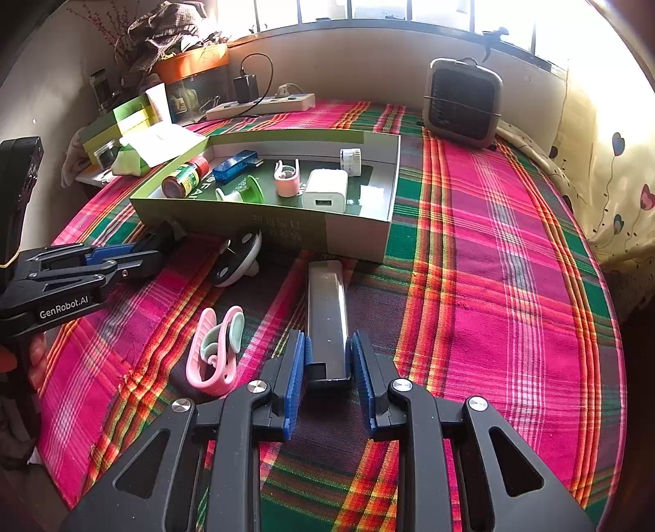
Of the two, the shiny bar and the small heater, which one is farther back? small heater
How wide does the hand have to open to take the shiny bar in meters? 0.020
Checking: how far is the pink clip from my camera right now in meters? 0.116
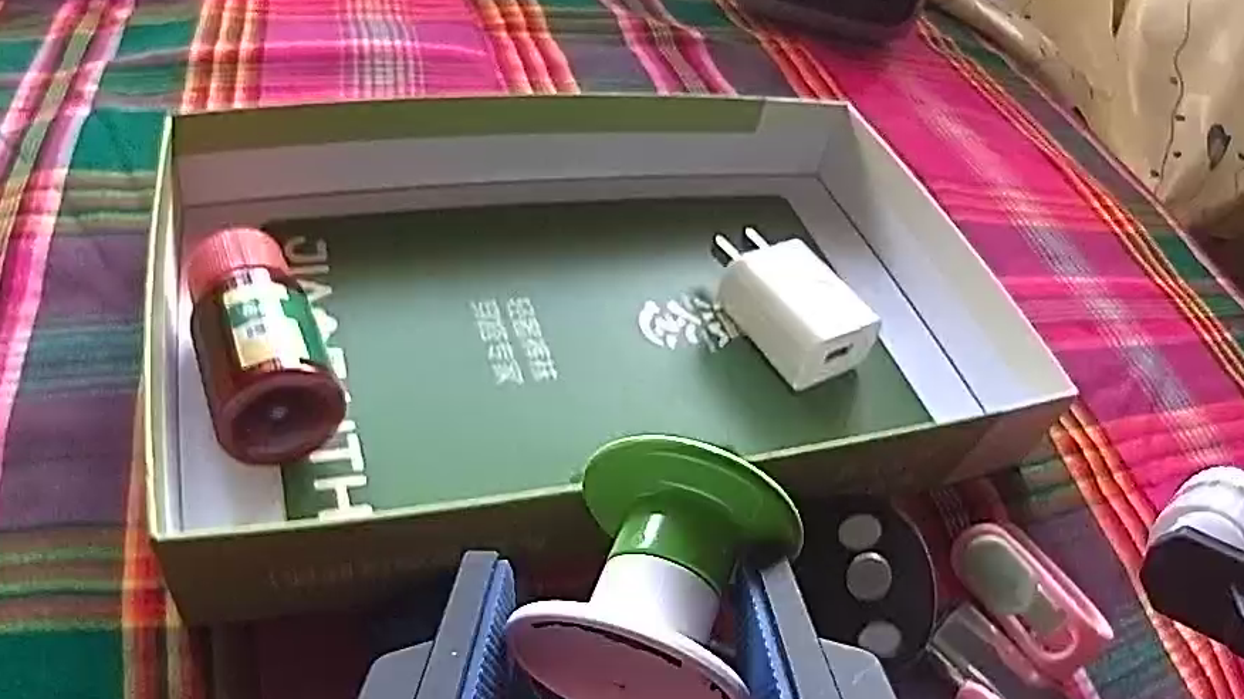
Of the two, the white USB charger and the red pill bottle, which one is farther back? white USB charger
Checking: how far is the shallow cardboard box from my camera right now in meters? 0.264
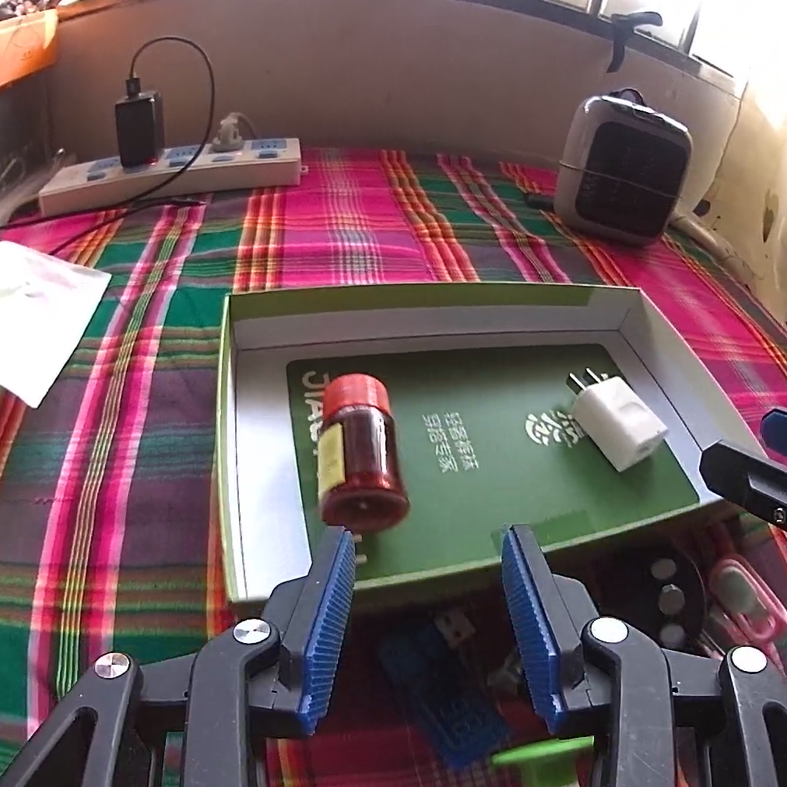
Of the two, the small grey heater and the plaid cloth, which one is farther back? small grey heater
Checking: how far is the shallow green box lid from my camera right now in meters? 0.191
